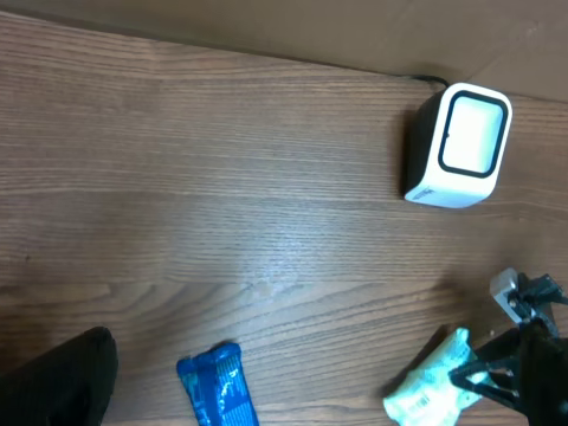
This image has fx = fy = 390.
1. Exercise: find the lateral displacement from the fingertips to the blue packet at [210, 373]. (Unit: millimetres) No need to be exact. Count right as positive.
-96
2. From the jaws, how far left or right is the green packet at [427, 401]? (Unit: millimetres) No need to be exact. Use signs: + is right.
+118
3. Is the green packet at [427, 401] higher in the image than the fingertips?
no
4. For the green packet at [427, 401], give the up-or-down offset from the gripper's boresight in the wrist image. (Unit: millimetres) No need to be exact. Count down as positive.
+276
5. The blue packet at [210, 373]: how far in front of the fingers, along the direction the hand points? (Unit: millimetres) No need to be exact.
183
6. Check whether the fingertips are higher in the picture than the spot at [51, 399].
yes
